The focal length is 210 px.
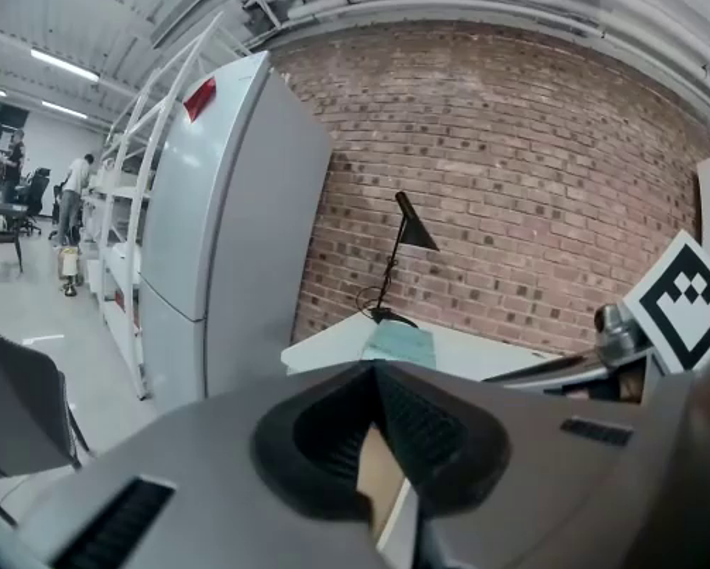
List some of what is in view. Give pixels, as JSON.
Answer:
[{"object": "brown drawer", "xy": [380, 482]}]

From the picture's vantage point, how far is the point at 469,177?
29.90 inches

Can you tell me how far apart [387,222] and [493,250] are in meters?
0.47

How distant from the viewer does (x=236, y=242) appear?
24.22 inches

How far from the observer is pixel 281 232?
0.79 m

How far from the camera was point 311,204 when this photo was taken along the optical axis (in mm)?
901

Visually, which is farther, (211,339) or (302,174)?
(302,174)

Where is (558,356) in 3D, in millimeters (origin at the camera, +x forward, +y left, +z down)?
(657, -829, 328)

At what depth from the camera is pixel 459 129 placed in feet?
2.44

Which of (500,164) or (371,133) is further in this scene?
(371,133)

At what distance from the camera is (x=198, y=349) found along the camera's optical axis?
1.893 feet

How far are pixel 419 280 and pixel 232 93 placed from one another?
0.95 metres

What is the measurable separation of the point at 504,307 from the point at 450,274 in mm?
264

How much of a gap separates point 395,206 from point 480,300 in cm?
54.2

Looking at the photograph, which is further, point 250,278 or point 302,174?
point 302,174

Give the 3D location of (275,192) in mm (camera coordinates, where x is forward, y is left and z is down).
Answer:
(692, 285, -320)

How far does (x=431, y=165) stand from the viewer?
2.664 ft

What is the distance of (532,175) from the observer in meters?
0.65
